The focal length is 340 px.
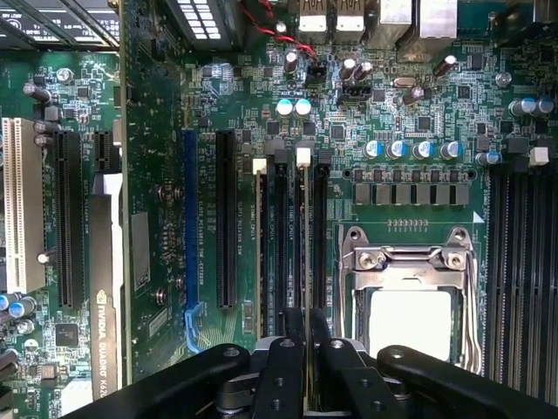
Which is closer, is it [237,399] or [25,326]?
[237,399]

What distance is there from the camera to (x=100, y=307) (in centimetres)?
11.2

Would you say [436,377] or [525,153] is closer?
[436,377]

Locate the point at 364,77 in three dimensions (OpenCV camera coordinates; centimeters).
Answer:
(4.4, -6.9, 17.4)

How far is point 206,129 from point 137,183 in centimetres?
7.2

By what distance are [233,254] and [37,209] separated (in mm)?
103

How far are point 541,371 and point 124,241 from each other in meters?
0.22

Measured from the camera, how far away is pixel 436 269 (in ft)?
0.59

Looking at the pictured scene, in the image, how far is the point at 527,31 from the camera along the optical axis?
164 millimetres

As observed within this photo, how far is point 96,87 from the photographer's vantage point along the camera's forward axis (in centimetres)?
17.7

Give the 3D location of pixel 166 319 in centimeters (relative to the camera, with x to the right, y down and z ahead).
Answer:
(-4.7, 4.5, 14.5)

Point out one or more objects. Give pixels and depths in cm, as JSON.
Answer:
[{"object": "processor socket", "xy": [411, 306], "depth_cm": 17.7}, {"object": "white latch", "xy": [258, 167], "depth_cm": 16.0}]

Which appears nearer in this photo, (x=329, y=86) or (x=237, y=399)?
(x=237, y=399)

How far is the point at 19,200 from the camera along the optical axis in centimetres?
16.5

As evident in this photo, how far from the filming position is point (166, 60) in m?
0.14

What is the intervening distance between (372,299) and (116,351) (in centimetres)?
12.1

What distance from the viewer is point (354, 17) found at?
16.1 centimetres

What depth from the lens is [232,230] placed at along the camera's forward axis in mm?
179
